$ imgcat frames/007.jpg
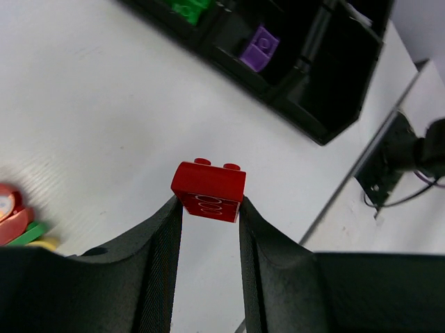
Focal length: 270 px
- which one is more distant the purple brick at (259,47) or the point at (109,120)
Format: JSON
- {"value": "purple brick at (259,47)"}
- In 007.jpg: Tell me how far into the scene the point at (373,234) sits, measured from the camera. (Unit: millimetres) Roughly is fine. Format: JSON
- {"value_mm": 513}
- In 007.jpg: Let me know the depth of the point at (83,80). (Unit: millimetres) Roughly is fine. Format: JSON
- {"value_mm": 303}
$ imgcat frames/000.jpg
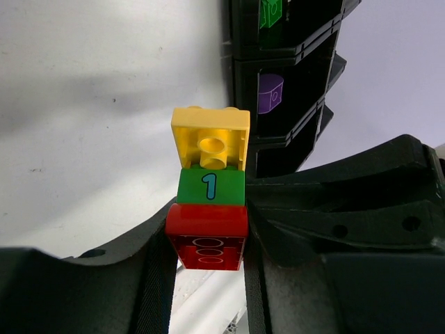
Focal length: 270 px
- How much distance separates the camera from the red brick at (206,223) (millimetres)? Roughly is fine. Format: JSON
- {"value_mm": 111}
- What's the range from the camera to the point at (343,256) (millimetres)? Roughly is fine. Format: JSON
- {"value_mm": 34}
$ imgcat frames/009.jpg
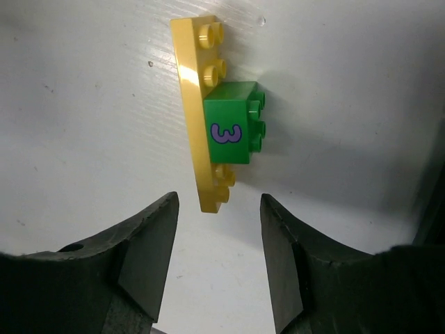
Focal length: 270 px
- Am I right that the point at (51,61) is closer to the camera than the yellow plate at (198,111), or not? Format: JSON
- {"value": false}
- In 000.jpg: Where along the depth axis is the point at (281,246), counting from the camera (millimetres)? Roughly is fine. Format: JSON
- {"value_mm": 82}
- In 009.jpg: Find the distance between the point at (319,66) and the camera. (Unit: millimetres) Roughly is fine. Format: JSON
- {"value_mm": 127}
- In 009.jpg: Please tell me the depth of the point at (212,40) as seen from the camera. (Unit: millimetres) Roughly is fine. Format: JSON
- {"value_mm": 112}
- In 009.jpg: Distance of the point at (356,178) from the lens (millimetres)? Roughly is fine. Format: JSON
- {"value_mm": 152}
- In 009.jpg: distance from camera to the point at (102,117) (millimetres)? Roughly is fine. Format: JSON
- {"value_mm": 174}
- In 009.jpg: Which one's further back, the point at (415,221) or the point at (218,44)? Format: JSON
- {"value": "point at (415,221)"}
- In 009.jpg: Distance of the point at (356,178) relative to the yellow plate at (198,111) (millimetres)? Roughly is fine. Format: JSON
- {"value_mm": 96}
